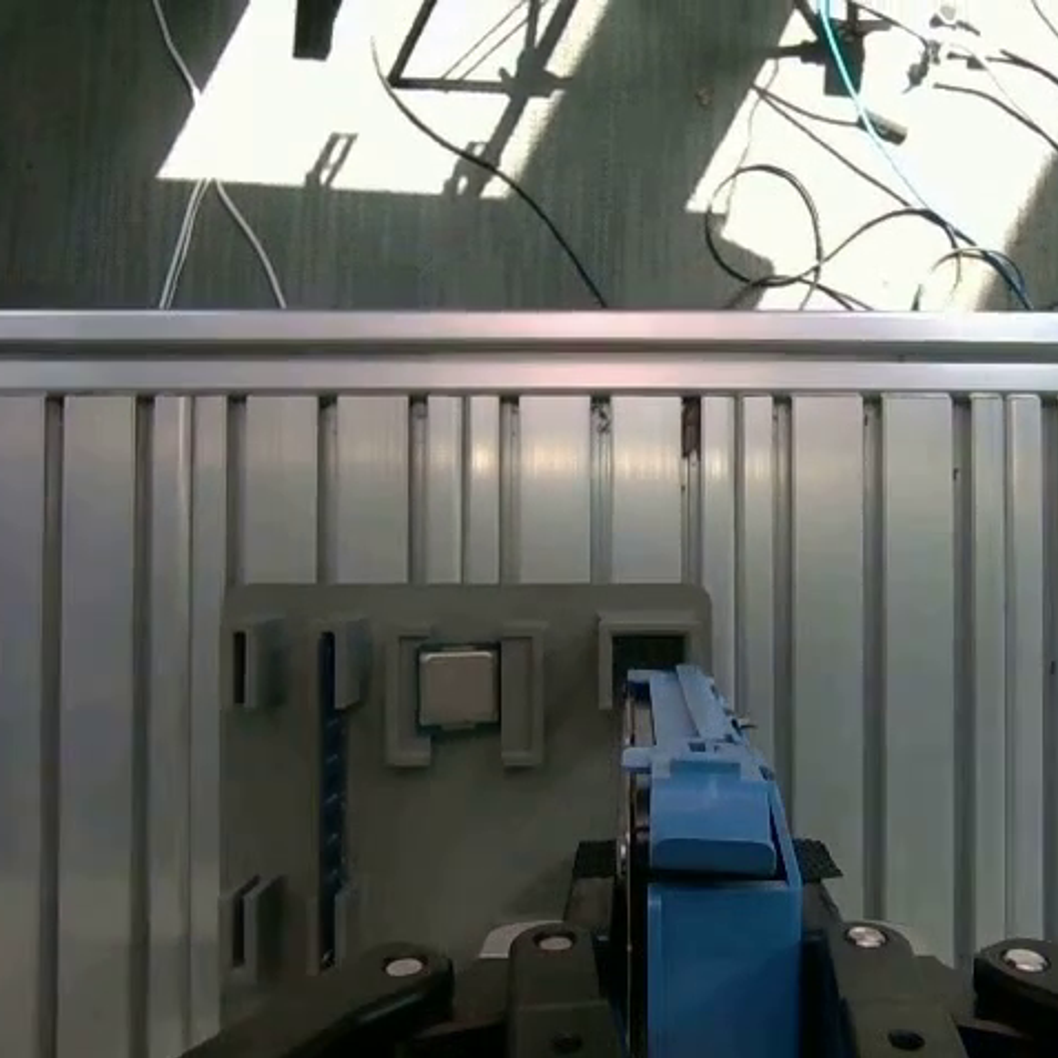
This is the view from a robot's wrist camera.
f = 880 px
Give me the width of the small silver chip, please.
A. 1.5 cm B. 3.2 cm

B. 3.2 cm

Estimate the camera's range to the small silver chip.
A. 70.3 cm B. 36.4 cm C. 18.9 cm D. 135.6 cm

B. 36.4 cm

